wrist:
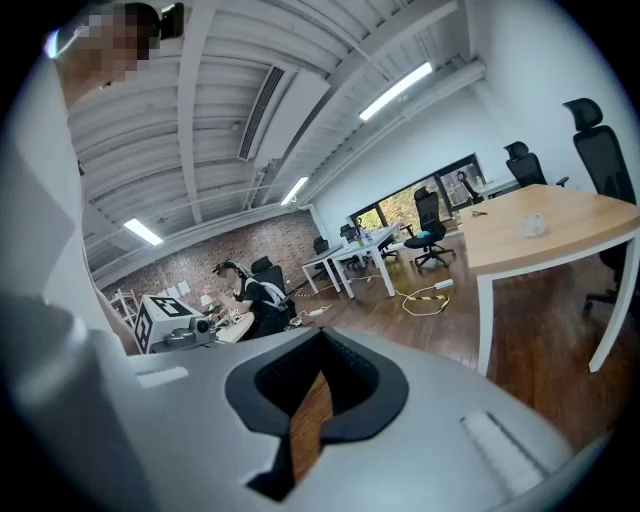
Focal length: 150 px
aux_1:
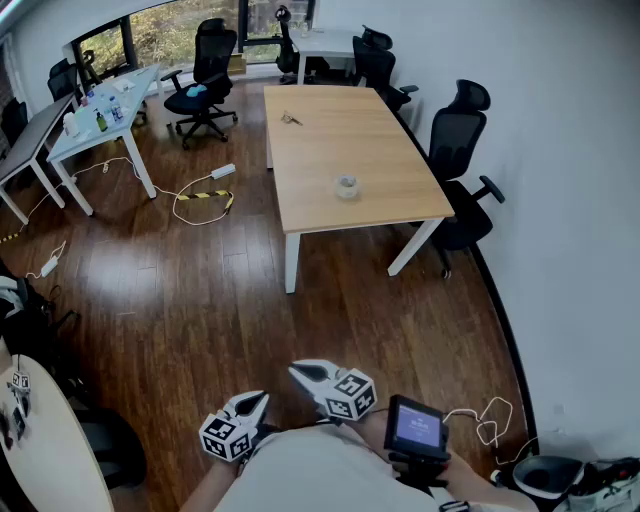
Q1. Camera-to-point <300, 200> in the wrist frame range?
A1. 14.3 feet

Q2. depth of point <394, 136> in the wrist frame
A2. 8.5 feet

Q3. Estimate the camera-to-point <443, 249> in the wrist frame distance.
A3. 6.4 feet

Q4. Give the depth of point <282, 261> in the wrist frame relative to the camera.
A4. 14.0 feet

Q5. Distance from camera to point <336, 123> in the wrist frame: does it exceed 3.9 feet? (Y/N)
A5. Y

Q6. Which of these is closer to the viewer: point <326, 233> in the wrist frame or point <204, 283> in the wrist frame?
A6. Point <204, 283> in the wrist frame

